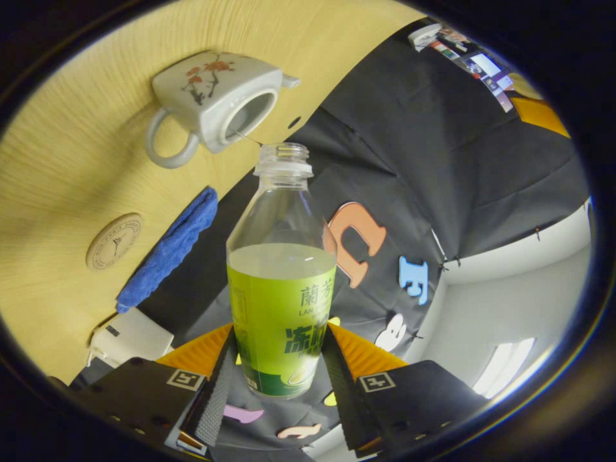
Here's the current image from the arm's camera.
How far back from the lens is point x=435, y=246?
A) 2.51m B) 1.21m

B)

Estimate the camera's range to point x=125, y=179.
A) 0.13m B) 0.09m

A)

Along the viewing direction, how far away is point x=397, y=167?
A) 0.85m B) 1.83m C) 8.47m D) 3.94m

A)

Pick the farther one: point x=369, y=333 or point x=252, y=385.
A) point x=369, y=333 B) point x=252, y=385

A)

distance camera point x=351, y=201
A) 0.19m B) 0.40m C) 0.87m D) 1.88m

C)

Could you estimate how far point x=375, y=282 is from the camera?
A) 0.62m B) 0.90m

B)

